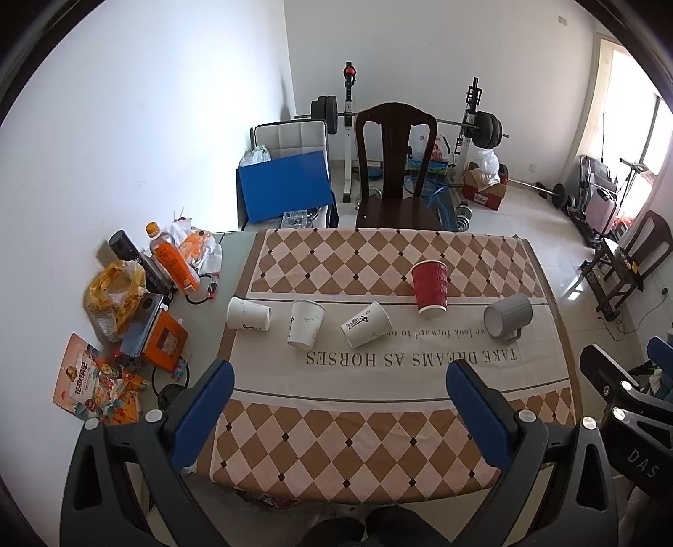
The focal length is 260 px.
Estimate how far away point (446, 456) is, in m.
0.38
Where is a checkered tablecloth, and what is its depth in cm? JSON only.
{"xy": [378, 441], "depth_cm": 41.7}
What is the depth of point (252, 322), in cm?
53.1
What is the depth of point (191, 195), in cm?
77.2
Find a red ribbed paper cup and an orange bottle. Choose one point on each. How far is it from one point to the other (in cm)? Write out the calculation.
Red ribbed paper cup: at (430, 288), depth: about 53.8 cm
Orange bottle: at (170, 256), depth: about 51.9 cm
Offset across the image: about 60.6 cm
Depth offset = 53.8 - 51.9 = 1.9 cm
Straight-line distance = sqrt(offset across the image^2 + depth offset^2) = sqrt(60.6^2 + 1.9^2) = 60.6 cm
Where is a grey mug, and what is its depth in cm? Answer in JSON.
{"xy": [507, 316], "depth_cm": 47.5}
